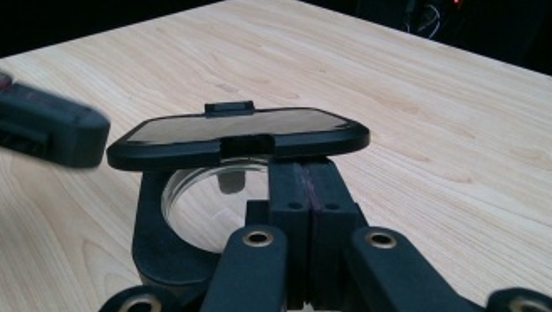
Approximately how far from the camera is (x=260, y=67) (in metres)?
0.402

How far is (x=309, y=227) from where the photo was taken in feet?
0.267

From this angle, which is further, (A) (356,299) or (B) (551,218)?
(B) (551,218)

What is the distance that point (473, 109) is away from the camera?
0.340m

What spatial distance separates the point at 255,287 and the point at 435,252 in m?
0.183

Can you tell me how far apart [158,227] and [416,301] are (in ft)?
0.243

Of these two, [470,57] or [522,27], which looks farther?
[522,27]

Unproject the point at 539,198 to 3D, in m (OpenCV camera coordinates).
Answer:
(0.179, 0.029, 0.250)

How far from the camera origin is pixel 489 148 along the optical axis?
0.966 ft

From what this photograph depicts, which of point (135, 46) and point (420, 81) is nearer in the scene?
point (420, 81)

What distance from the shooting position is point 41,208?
0.229m

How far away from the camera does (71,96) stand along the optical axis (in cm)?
34.3

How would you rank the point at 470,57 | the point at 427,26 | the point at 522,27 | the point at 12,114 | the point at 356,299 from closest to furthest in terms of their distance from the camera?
1. the point at 356,299
2. the point at 12,114
3. the point at 470,57
4. the point at 522,27
5. the point at 427,26

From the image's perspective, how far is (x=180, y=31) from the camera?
0.483m

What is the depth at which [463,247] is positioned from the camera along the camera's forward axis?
0.707 feet

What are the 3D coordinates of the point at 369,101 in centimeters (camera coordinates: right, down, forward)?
(8.9, -5.1, 34.9)

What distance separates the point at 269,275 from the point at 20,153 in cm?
12.2

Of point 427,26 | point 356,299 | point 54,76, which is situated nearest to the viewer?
point 356,299

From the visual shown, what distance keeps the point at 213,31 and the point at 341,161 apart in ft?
0.986

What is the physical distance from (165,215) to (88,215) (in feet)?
0.496

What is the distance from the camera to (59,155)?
139mm

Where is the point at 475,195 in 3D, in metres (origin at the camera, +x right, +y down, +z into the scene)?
(0.137, 0.027, 0.251)

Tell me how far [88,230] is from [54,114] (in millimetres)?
108
